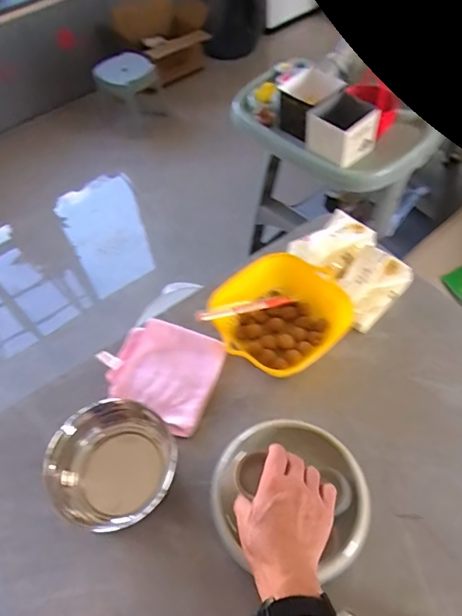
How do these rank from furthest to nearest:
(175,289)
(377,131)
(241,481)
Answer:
1. (175,289)
2. (377,131)
3. (241,481)

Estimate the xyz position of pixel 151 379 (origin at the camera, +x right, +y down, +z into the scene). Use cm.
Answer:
(-12.6, 11.2, 70.3)

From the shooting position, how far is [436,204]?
4.832ft

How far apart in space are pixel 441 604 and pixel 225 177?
1736 millimetres

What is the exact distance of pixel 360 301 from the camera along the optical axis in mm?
722

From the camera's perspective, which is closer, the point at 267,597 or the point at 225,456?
the point at 267,597

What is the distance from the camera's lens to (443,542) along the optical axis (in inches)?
22.48

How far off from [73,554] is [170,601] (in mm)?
138

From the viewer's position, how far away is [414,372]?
0.704m

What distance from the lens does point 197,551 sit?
0.580 m

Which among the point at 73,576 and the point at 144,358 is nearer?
the point at 73,576

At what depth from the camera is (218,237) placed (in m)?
2.101

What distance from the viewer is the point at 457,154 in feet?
4.078

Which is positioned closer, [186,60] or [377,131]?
[377,131]

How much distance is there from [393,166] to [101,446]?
33.72 inches

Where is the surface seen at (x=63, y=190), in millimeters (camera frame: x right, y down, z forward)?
(-962, -677, 2563)

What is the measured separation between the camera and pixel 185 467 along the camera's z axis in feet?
2.061

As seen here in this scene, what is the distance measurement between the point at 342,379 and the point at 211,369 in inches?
8.20

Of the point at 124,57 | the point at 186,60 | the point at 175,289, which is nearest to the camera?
the point at 175,289

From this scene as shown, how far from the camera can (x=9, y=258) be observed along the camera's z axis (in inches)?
104.36

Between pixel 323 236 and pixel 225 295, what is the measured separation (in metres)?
0.205

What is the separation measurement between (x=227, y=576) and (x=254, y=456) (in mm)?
159

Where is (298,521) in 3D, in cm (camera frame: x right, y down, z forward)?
(6.9, 21.9, 45.8)
